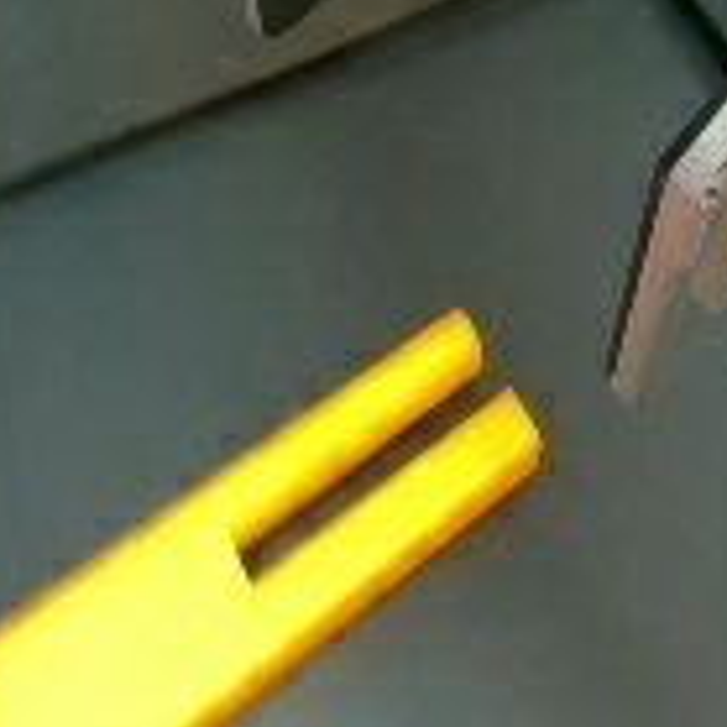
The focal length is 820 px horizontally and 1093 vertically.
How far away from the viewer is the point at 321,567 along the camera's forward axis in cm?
19.2

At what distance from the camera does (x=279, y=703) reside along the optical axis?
19.5cm

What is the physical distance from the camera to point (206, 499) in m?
0.201

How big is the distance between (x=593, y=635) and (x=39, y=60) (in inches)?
7.89

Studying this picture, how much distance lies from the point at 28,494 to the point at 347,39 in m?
0.145

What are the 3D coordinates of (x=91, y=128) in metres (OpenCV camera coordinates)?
(-0.084, -0.055, 0.255)

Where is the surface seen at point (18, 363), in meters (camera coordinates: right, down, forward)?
(-0.097, 0.000, 0.235)

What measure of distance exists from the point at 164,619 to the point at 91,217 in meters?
0.109

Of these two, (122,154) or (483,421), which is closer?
(483,421)

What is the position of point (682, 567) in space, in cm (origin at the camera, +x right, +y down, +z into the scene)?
(8.1, 3.9, 20.4)

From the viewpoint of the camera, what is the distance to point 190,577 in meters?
0.193

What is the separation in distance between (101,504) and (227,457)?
0.033m

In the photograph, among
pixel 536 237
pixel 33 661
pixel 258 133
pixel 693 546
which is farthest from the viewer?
pixel 258 133

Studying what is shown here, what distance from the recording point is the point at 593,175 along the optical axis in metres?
0.257

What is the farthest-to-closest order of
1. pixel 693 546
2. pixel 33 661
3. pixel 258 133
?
pixel 258 133, pixel 693 546, pixel 33 661

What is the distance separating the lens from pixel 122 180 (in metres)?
0.262

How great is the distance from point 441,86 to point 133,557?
154 mm

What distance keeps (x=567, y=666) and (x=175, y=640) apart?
9.2 centimetres

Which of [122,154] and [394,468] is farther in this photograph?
[122,154]

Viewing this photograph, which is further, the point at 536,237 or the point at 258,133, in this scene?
the point at 258,133

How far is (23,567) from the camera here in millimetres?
211

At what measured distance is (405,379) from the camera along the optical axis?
0.213 m

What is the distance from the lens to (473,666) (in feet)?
0.646
